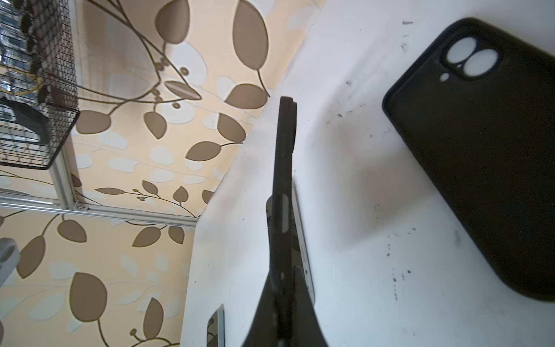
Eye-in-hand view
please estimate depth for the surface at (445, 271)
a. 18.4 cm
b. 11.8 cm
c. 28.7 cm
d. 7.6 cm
b. 11.8 cm
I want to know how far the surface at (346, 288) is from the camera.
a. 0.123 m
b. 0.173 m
b. 0.173 m
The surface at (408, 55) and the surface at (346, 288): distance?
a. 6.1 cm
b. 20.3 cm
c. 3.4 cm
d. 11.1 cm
b. 20.3 cm
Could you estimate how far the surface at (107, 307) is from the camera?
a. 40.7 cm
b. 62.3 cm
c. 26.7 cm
b. 62.3 cm
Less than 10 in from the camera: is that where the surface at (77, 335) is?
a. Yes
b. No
b. No
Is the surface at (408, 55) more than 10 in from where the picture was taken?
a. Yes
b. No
b. No
